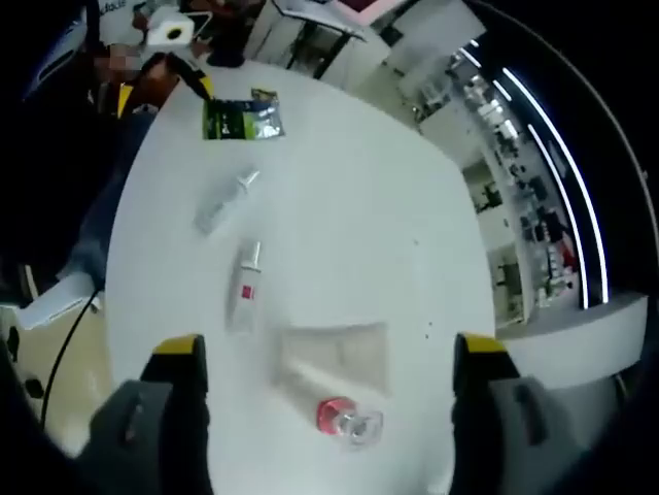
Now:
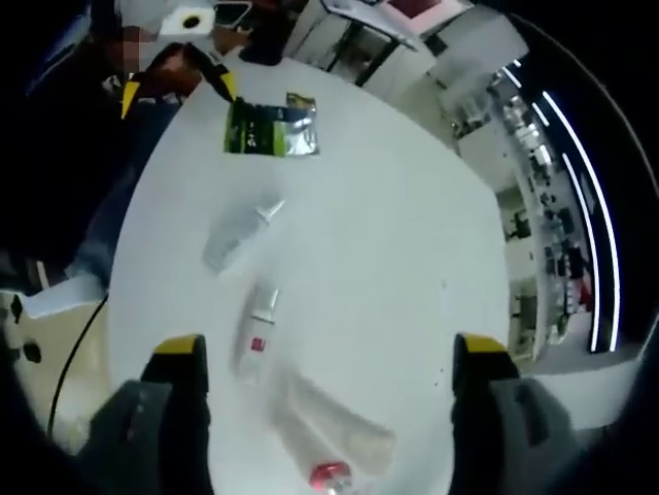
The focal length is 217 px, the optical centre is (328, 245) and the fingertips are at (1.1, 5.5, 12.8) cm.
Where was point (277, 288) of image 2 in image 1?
[260, 241]
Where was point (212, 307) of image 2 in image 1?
[204, 268]
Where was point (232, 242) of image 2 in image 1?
[217, 205]
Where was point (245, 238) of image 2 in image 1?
[228, 201]
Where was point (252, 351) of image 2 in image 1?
[243, 299]
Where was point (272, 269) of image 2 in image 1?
[254, 229]
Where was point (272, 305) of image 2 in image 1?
[256, 256]
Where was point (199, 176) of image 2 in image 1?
[183, 160]
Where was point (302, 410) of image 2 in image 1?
[298, 358]
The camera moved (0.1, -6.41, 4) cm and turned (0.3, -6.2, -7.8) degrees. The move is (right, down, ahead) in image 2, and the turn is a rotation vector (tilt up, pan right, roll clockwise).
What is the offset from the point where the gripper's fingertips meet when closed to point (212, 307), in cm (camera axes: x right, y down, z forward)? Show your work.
Same point in image 1: (204, 268)
Lens distortion: too large to triangulate
Depth ≈ 22.5 cm
Right of the camera ≈ -13.8 cm
Down from the camera ≈ 7.5 cm
From the fingertips = (right, down, depth) − fingertips = (-13.8, 7.5, 22.5) − (1.1, 5.5, 12.8) = (-14.9, 2.0, 9.7) cm
Would closing now pinch that exact spot? no
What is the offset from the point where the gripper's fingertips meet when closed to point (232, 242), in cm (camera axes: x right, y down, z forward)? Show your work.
Same point in image 1: (217, 205)
Lens distortion: too large to triangulate
Depth ≈ 22.6 cm
Right of the camera ≈ -10.8 cm
Down from the camera ≈ -0.2 cm
From the fingertips = (right, down, depth) − fingertips = (-10.8, -0.2, 22.6) − (1.1, 5.5, 12.8) = (-11.9, -5.7, 9.8) cm
Would closing now pinch that exact spot? no
